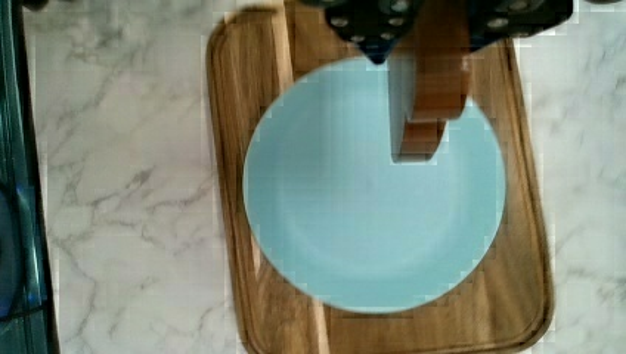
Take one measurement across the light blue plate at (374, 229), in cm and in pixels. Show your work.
Physical size ≈ 24.9 cm
Opposite edges: (252, 144), (492, 239)
Apparent size = √((492 - 252)² + (239 - 144)²) = 258 px
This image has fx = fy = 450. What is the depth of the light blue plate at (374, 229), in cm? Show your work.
Distance from the camera = focal length · physical size / apparent size = 450 · 24.9 / 258 = 43.4 cm
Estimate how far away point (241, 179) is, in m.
0.477
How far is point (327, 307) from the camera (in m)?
0.460
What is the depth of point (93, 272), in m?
0.494
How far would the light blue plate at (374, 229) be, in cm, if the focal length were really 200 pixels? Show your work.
Distance from the camera = focal length · physical size / apparent size = 200 · 24.9 / 258 = 19.3 cm
